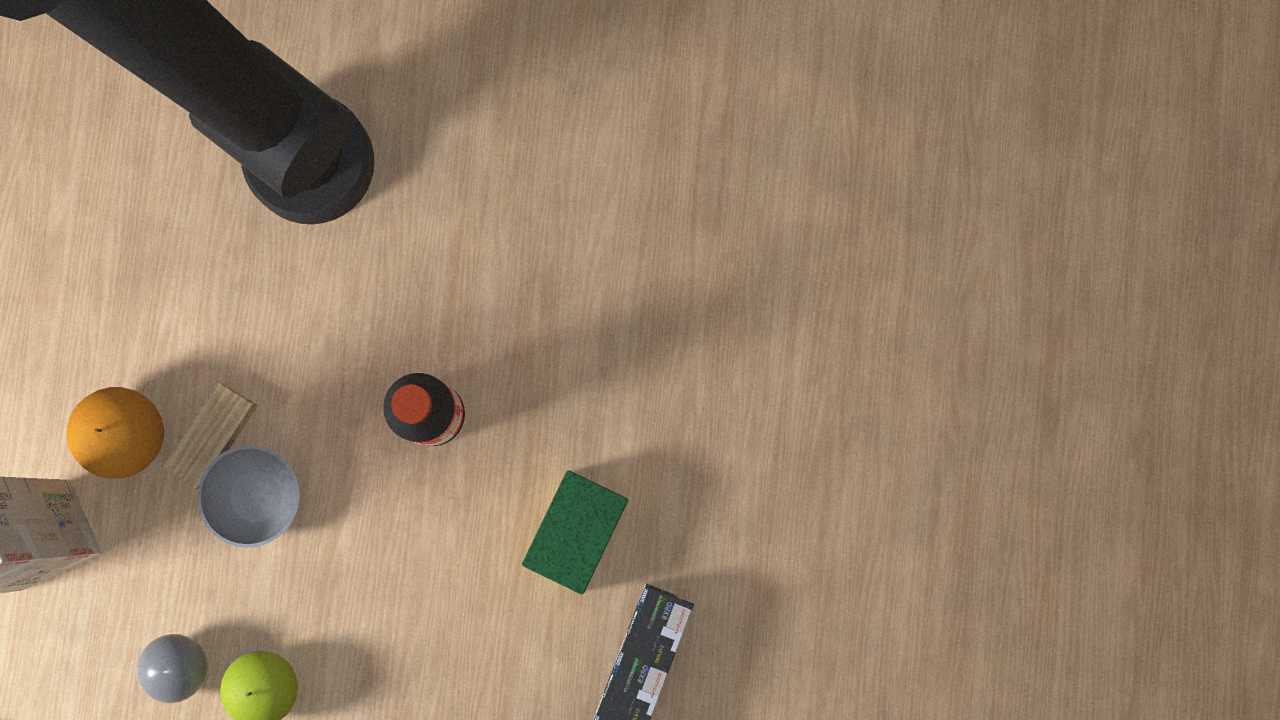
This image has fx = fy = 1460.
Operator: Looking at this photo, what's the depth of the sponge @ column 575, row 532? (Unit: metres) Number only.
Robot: 1.22
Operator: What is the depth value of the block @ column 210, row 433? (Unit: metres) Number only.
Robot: 1.25
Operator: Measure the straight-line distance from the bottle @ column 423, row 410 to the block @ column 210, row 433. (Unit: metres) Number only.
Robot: 0.23
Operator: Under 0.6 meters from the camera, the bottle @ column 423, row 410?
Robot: no
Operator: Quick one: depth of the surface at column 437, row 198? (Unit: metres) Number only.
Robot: 1.29
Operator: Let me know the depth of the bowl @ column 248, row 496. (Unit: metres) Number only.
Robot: 1.26
